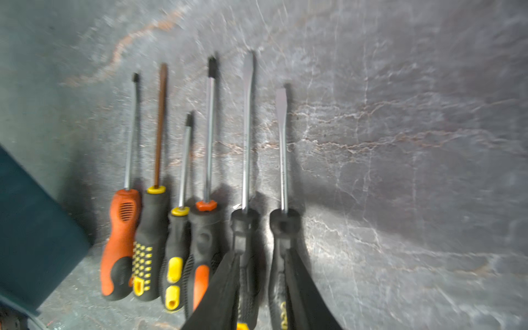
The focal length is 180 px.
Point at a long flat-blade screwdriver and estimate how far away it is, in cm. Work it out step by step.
Position in the image: (176, 246)
Edge pixels: (169, 311), (191, 113)
Size in the image = √((191 − 169)² + (311 − 113)²) = 199 px
True size ≈ 15.5 cm
Distance from the camera = focal length × true size / size in the image = 180 × 15.5 / 199 = 14.0 cm
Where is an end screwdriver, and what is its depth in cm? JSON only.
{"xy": [204, 259], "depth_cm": 13.5}
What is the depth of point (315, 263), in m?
0.13
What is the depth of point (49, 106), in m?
0.22
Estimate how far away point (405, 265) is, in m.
0.11
